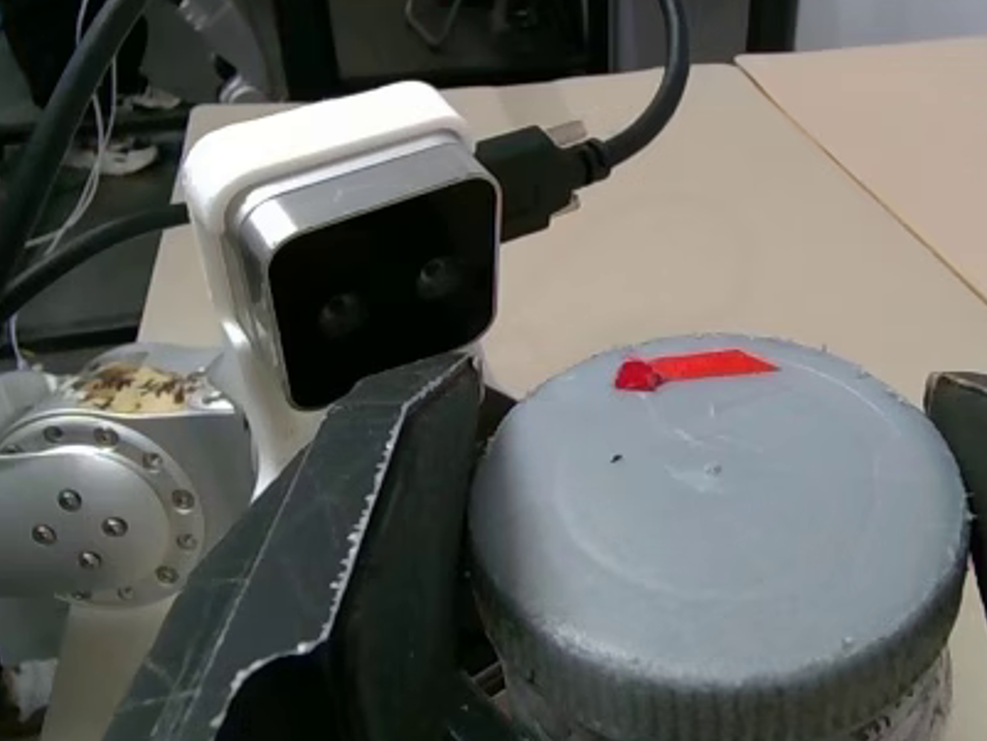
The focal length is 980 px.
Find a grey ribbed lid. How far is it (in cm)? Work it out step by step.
Location: (707, 528)
Edges: (473, 544), (966, 544)
Apparent span = 966 - 473 = 493 px
Actual span ≈ 4.2 cm
Distance from the camera = focal length × actual span / apparent span = 980 × 4.2 / 493 = 8.3 cm
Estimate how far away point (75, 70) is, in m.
0.16
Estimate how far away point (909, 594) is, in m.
0.08
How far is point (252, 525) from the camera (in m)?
0.07
